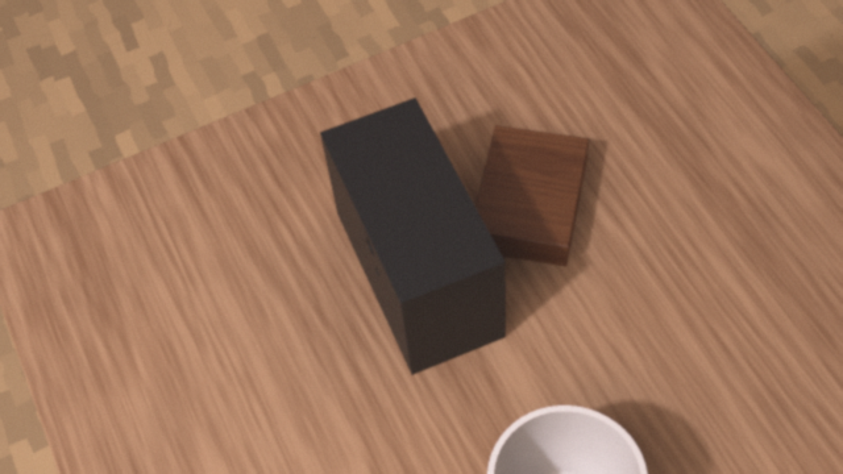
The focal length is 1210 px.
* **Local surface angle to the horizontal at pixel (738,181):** 0°
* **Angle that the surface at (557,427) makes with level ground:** 87°
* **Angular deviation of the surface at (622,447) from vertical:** 3°
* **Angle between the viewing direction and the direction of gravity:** 33°
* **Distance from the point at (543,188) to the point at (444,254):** 14 cm
